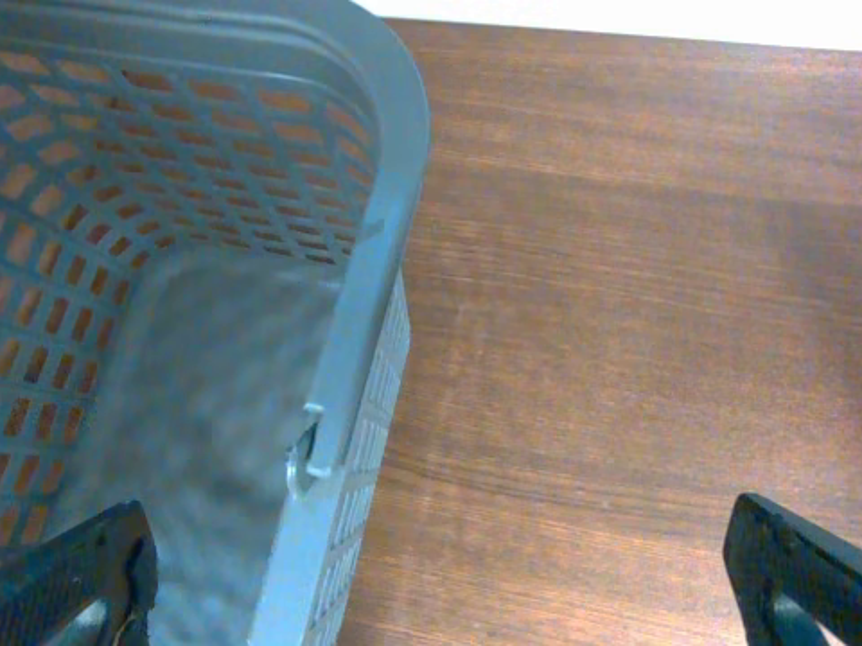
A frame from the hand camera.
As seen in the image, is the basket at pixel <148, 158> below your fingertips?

nope

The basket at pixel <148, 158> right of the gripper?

nope

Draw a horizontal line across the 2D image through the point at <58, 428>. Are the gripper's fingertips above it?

nope

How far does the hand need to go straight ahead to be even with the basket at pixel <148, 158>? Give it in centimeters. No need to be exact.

roughly 29 cm

